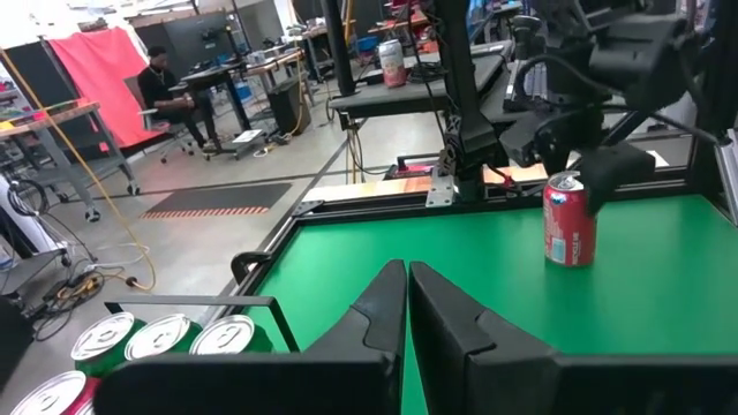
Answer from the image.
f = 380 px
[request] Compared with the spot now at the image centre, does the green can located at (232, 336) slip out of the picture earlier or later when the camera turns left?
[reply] later
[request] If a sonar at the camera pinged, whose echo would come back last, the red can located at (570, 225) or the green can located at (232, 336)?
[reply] the red can
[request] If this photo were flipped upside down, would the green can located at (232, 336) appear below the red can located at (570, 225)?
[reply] no
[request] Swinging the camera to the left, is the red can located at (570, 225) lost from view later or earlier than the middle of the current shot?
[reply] earlier
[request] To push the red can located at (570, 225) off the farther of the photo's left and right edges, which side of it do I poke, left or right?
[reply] right
